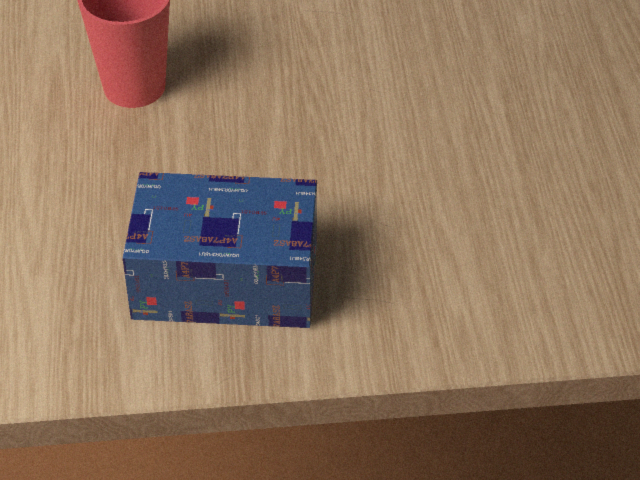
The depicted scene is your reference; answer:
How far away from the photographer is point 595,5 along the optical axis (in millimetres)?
1192

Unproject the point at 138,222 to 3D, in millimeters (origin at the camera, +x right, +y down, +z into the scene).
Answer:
(-114, -11, 947)

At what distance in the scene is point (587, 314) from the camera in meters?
0.977

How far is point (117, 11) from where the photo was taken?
3.610 feet

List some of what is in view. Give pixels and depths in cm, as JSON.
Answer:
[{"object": "cup", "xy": [129, 47], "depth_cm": 105.6}]

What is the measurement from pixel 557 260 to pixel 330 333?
16.5cm

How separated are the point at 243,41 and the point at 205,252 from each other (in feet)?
0.922

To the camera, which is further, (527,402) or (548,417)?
(548,417)

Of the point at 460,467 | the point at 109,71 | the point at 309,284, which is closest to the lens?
the point at 309,284

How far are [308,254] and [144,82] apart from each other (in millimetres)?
235

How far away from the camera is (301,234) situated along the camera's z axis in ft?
3.085

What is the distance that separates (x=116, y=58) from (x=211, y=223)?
185 mm

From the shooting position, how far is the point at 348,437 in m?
2.030

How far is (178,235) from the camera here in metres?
0.939

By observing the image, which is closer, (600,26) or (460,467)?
(600,26)

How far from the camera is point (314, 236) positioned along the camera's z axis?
0.971 metres

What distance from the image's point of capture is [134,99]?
3.611ft

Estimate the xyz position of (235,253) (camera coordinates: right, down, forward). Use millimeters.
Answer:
(-52, 8, 929)
